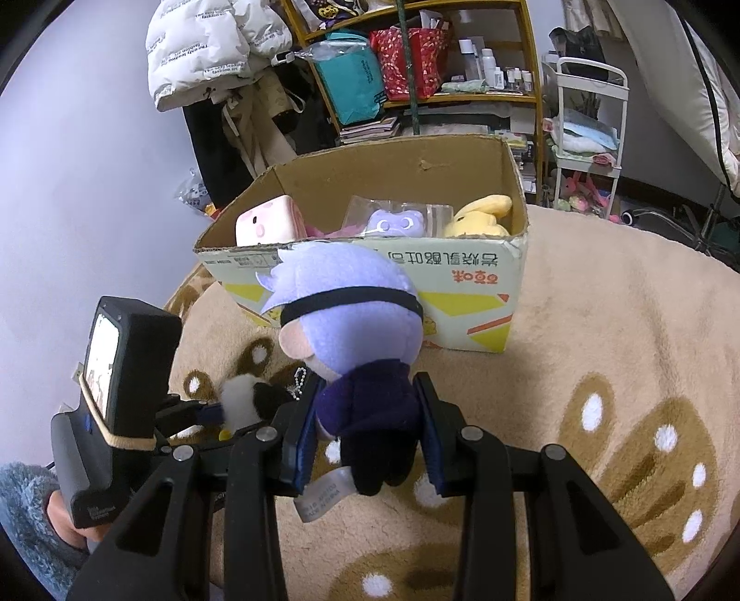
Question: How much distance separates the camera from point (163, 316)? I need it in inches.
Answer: 4.0 in

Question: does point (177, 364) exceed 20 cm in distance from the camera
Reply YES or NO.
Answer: YES

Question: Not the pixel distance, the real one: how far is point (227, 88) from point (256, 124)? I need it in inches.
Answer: 7.7 in

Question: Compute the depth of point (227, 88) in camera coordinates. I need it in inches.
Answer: 24.2 in

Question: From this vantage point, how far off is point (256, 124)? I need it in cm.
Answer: 80.0 cm

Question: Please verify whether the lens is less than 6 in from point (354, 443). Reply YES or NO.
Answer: YES

